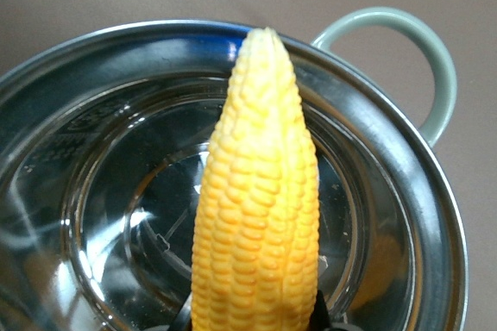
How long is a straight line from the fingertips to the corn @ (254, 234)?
My estimate: 6.6cm.
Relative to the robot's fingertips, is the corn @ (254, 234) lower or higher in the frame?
In the frame, the corn @ (254, 234) appears higher than the robot's fingertips.
